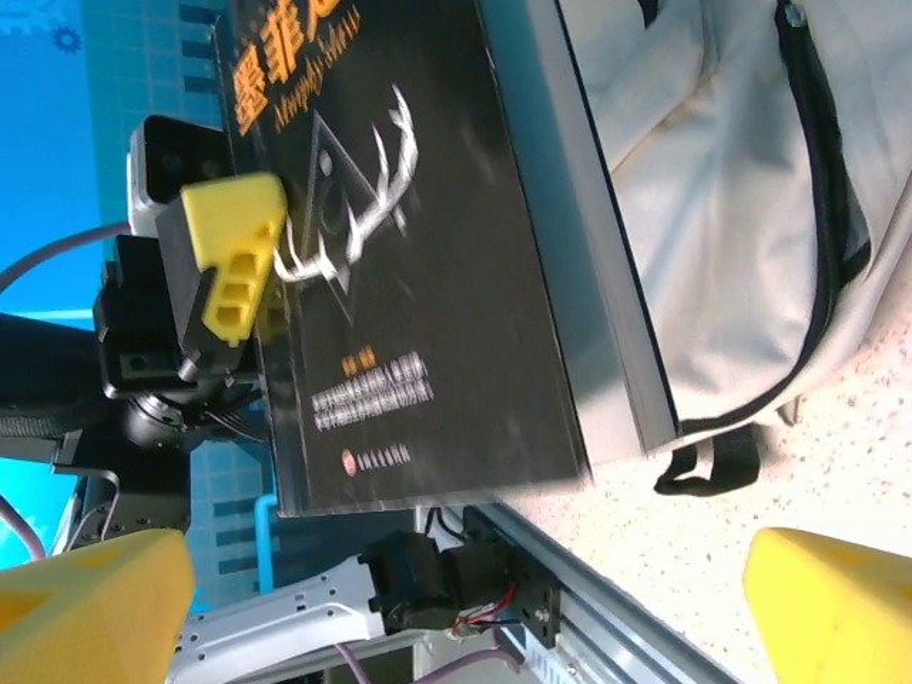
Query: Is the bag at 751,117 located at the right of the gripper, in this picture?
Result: Yes
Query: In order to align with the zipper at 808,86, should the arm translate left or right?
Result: Right
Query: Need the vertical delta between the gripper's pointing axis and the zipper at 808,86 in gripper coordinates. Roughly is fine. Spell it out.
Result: Up: seven centimetres
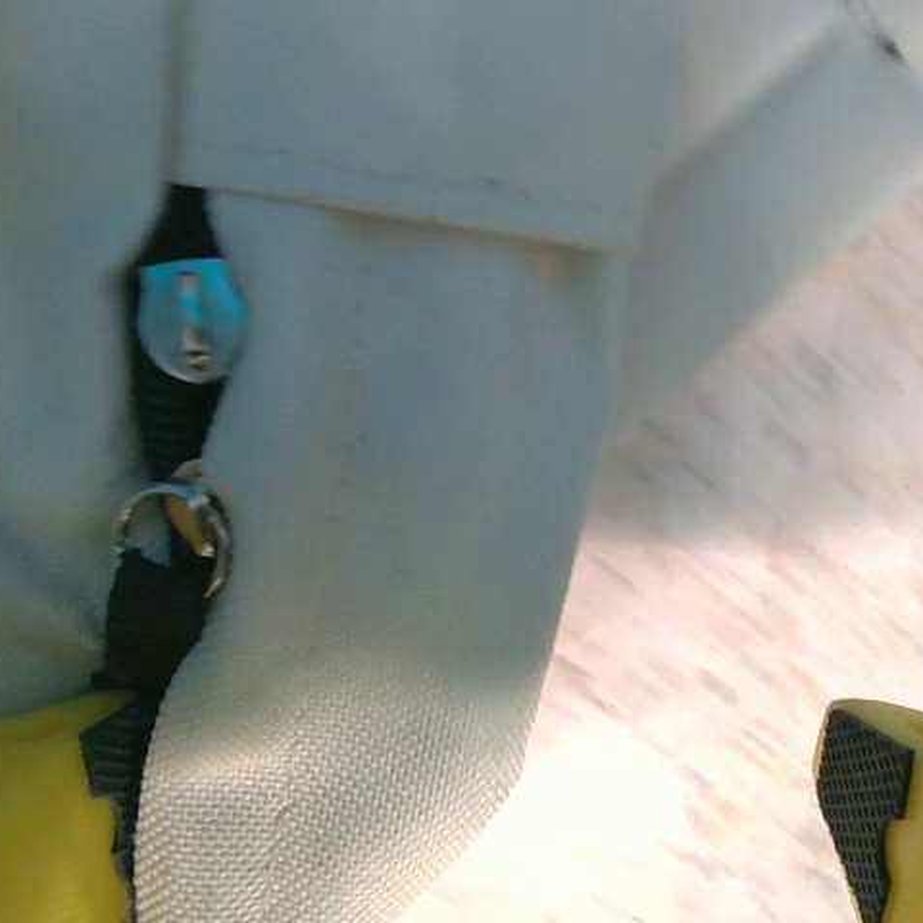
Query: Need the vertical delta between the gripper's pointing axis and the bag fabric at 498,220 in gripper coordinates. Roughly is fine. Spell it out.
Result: Up: six centimetres
